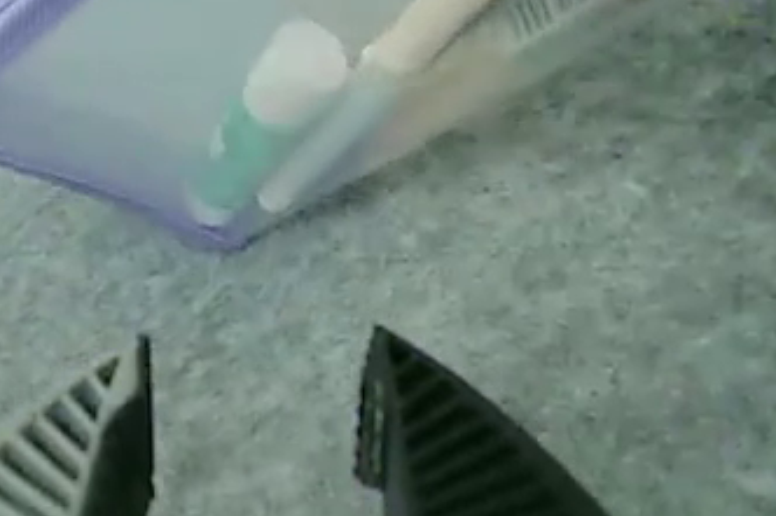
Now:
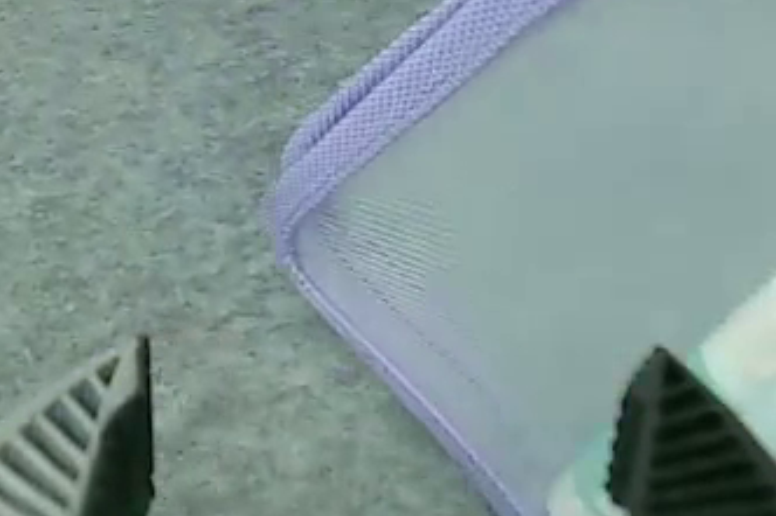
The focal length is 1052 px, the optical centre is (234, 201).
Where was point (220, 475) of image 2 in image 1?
out of view
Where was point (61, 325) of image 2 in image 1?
hidden
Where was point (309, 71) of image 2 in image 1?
hidden
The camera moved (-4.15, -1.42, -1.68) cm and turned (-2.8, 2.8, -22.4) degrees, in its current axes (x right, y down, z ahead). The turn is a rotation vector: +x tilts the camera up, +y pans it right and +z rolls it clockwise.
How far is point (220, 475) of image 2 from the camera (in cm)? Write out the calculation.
In image 1: out of view, so can't triangulate
Estimated depth ≈ 27.9 cm
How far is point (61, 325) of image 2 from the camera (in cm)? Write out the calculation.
In image 1: hidden, so can't triangulate
Estimated depth ≈ 32.4 cm
